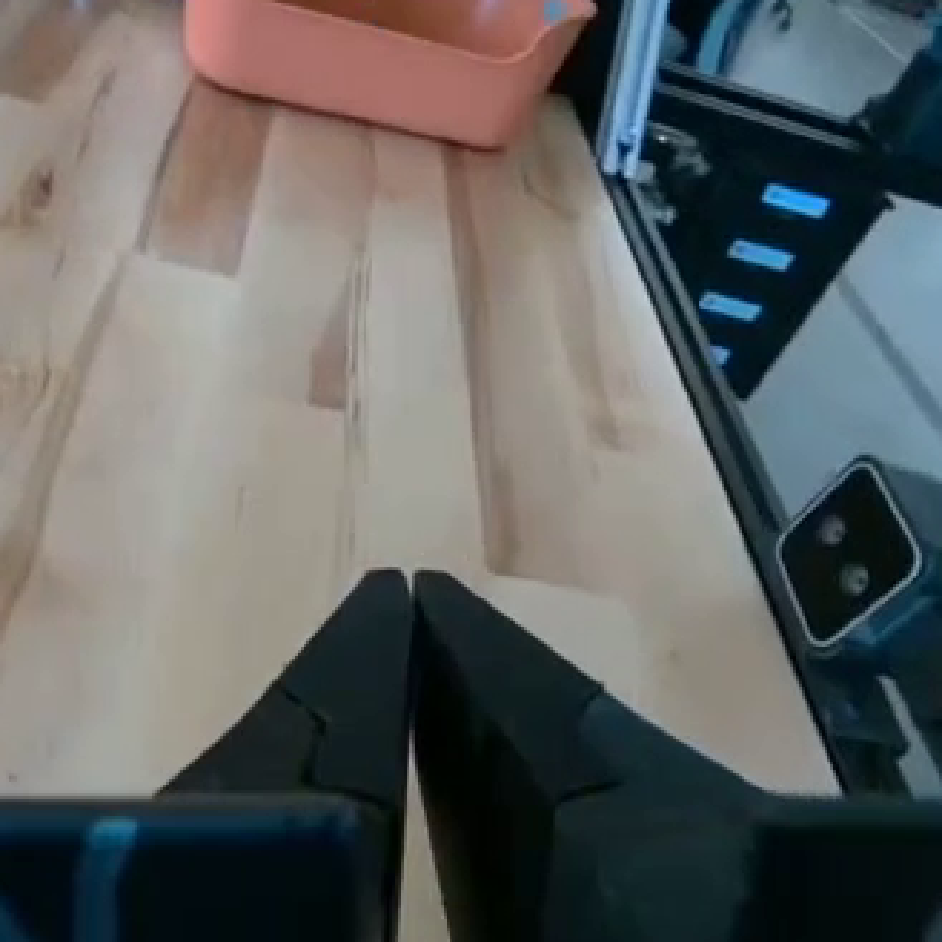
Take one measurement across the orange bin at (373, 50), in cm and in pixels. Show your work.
Physical size: about 19.0 cm
Edges: (187, 41), (574, 41)
Size in the image = 574 - 187 = 387 px
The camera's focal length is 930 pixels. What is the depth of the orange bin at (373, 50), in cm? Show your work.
Depth = focal length * physical size / size in the image = 930 * 19.0 / 387 = 45.7 cm
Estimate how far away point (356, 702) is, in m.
0.07
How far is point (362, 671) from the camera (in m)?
0.08
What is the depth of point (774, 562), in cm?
28.9
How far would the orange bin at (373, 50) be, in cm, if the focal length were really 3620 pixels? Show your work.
Depth = focal length * physical size / size in the image = 3620 * 19.0 / 387 = 177.7 cm
